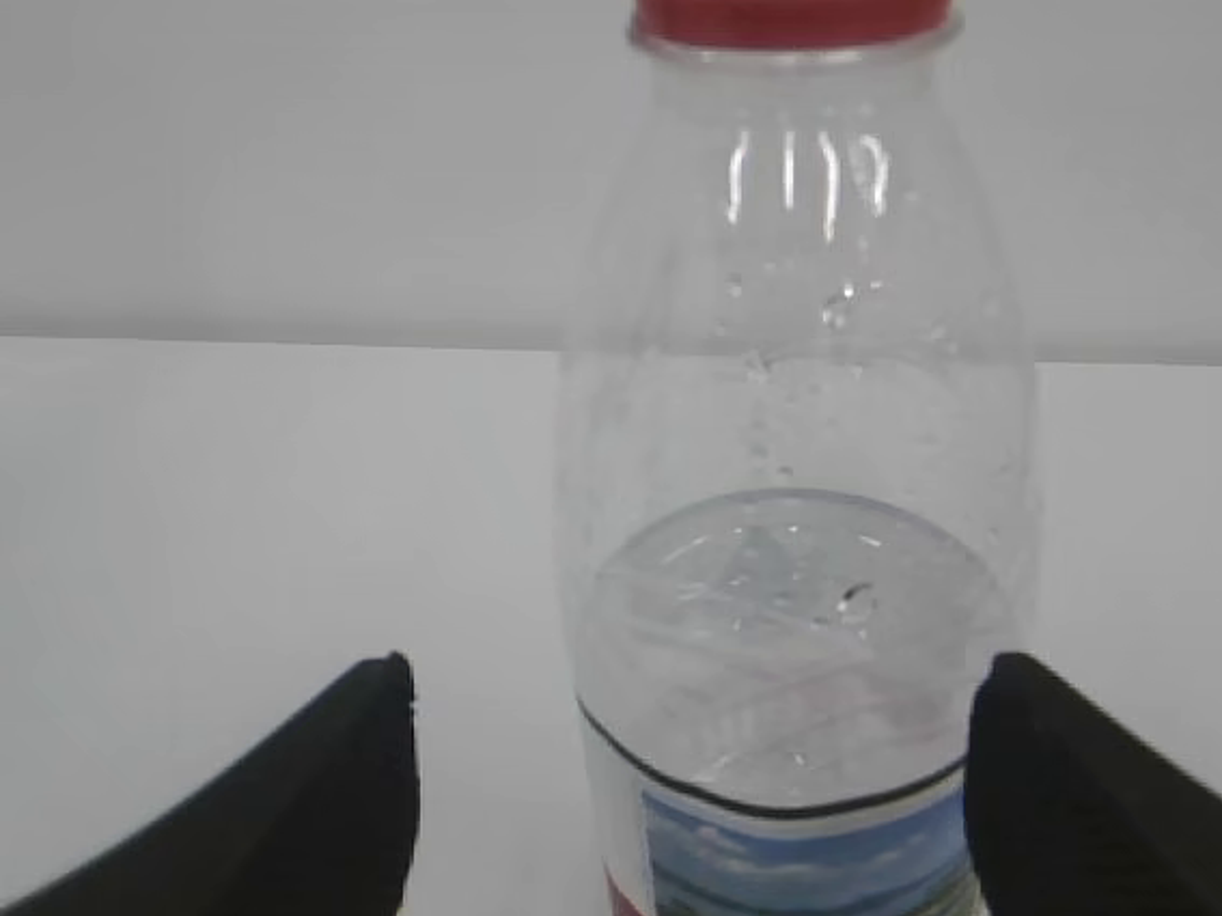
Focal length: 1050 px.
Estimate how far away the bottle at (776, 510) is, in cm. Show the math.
Physical size ≈ 16.4 cm
Edge pixels: (559, 510), (1035, 510)
Apparent size = 1035 − 559 = 476 px
Distance from the camera = focal length × physical size / apparent size = 1050 × 16.4 / 476 = 36.2 cm
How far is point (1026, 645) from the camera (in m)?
0.309
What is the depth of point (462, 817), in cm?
27.3
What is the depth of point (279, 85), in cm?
42.5
